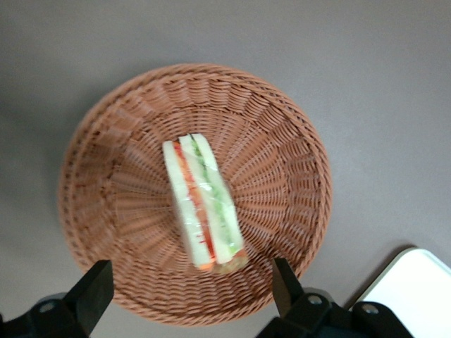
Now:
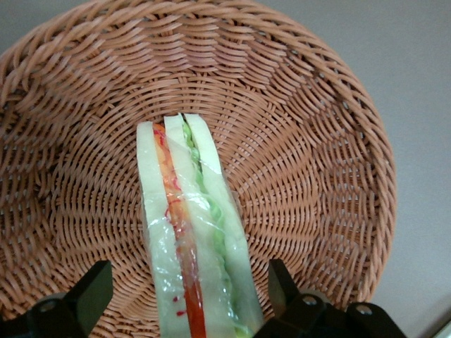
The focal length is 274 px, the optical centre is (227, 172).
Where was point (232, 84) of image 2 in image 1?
[221, 111]
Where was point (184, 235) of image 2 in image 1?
[200, 205]
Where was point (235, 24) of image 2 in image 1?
[218, 81]
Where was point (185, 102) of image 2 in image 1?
[191, 125]
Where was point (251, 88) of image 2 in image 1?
[233, 112]
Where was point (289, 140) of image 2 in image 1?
[262, 143]
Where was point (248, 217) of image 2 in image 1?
[238, 197]
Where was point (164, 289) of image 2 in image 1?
[191, 238]
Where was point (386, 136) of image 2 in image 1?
[318, 138]
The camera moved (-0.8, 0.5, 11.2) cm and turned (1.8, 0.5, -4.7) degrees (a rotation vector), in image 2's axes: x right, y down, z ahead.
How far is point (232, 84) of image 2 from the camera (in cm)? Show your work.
In image 1: (221, 111)
Lens distortion: small
With the camera's turn undone = (221, 111) rotated by (-1.8, -0.5, 4.7) degrees = (223, 120)
Disparity in y = 120 - 84 = 36 px
Pixels from centre = 120 - 172 = -52 px
Depth = (focal length * move down - pixels from centre * move ahead) / disparity = (274 * 0.5 - (-52) * 11.2) / 36 = (137 - (-582.4)) / 36 = 719.4 / 36 = 20.0 cm
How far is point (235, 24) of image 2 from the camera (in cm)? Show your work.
In image 1: (218, 81)
Lens distortion: small
With the camera's turn undone = (218, 81) rotated by (-1.8, -0.5, 4.7) degrees = (223, 90)
Disparity in y = 90 - 24 = 66 px
Pixels from centre = 90 - 172 = -82 px
Depth = (focal length * move down - pixels from centre * move ahead) / disparity = (274 * 0.5 - (-82) * 11.2) / 66 = (137 - (-918.4)) / 66 = 1055.4 / 66 = 16.0 cm
